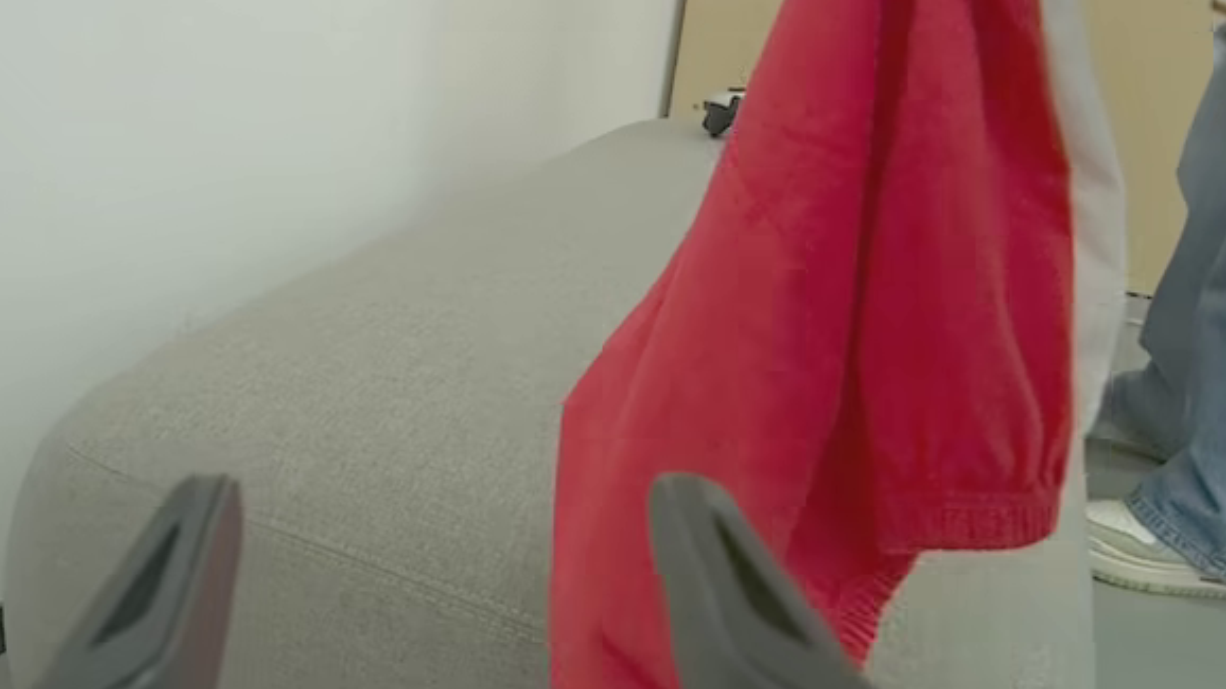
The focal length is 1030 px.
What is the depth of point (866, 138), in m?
0.289
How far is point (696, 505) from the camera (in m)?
0.101
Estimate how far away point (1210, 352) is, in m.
0.992
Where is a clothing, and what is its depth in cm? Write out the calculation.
Location: (849, 363)
Opposite edges: (727, 143), (1117, 331)
Size in the image = √((1117 − 727)² + (331 − 143)²) = 433 px
True size ≈ 12.1 cm
Distance from the camera = focal length × true size / size in the image = 1030 × 12.1 / 433 = 28.8 cm
